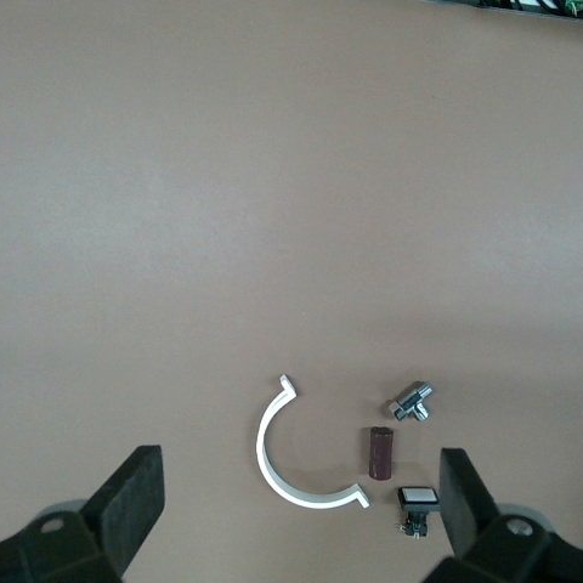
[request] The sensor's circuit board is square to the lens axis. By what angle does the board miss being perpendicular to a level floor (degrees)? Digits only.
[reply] 87
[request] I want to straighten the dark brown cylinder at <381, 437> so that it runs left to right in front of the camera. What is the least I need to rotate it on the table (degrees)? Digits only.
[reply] 87
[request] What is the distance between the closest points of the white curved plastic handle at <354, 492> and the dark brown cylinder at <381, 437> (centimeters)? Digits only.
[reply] 2.0
